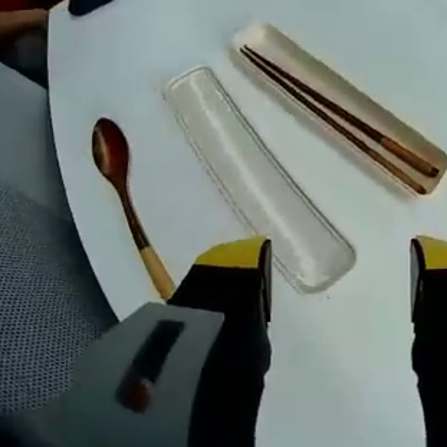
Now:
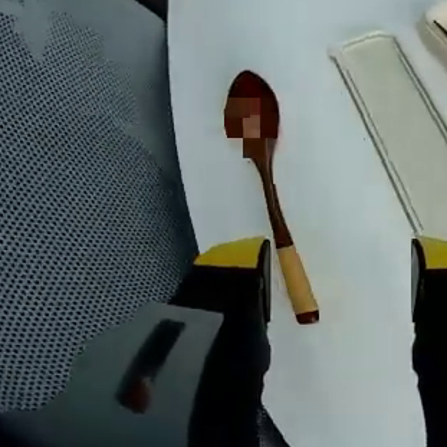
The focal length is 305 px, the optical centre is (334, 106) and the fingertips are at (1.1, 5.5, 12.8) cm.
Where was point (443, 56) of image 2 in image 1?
[251, 75]
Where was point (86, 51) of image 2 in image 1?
out of view
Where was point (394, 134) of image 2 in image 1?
[213, 146]
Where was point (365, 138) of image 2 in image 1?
[192, 154]
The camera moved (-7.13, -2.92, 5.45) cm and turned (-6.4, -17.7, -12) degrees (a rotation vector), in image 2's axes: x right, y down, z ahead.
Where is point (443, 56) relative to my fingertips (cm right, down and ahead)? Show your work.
Same point in image 1: (251, 75)
Lens distortion: too large to triangulate
Depth by eye ~ 25.2 cm
Right of the camera ~ 9.5 cm
Down from the camera ~ -4.3 cm
From the fingertips = (right, down, depth) - fingertips = (9.5, -4.3, 25.2) - (1.1, 5.5, 12.8) = (8.4, -9.8, 12.4) cm
Would closing now pinch that exact spot? no
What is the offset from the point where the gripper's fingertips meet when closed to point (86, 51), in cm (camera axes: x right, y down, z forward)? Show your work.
Same point in image 1: out of view, so can't triangulate
Depth by eye ~ 17.6 cm
Right of the camera ~ -19.2 cm
Down from the camera ~ -4.3 cm
From the fingertips = (right, down, depth) - fingertips = (-19.2, -4.3, 17.6) - (1.1, 5.5, 12.8) = (-20.3, -9.8, 4.8) cm
Would closing now pinch that exact spot? no
